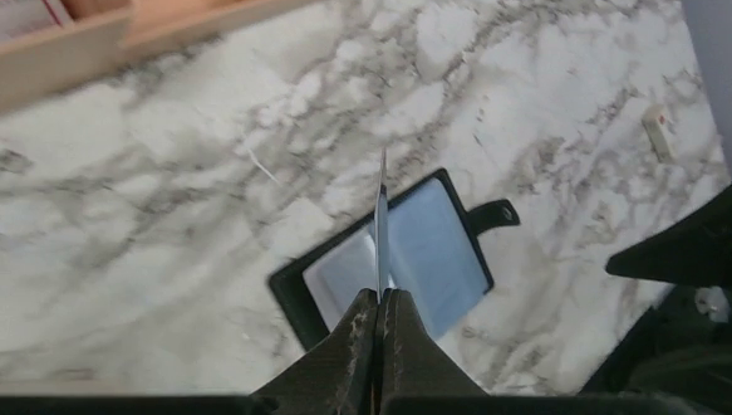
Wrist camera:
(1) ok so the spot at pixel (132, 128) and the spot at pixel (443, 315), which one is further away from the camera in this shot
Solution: the spot at pixel (443, 315)
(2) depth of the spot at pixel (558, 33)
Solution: approximately 0.489 meters
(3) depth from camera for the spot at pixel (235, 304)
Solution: approximately 0.313 meters
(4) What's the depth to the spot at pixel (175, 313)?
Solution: approximately 0.296 meters
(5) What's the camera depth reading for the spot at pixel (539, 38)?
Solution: approximately 0.474 meters
